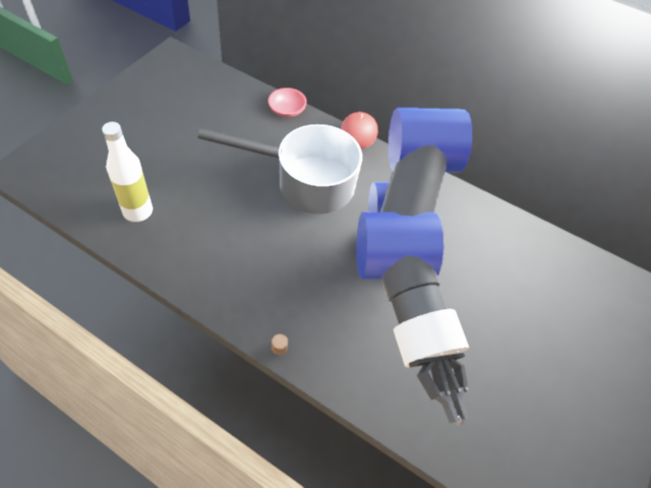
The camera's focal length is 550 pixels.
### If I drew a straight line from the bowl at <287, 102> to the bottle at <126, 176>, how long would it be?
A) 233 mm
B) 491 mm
B

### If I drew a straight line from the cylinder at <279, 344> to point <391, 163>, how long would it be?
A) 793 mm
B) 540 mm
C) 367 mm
C

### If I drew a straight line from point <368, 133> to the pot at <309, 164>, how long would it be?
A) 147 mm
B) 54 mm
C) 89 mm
A

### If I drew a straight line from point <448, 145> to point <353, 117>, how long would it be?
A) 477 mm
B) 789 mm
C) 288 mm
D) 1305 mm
A

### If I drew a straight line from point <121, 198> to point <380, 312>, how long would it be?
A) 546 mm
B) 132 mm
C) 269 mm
A

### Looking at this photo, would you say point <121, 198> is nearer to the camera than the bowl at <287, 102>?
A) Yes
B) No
A

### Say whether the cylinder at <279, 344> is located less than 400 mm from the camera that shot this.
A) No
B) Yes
A

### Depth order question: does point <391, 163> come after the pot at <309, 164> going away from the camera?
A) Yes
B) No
B

